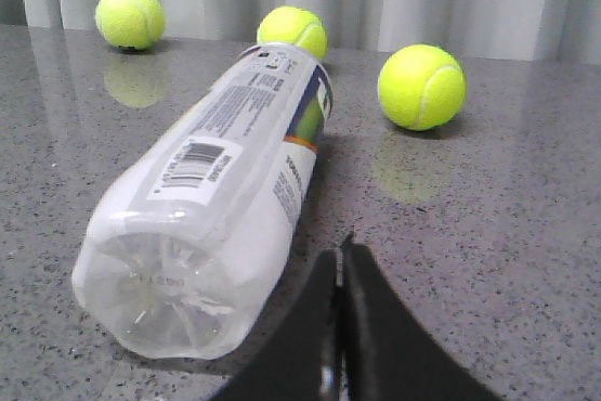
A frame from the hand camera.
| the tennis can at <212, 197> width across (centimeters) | 6.7 |
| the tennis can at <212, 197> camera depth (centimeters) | 18.3 |
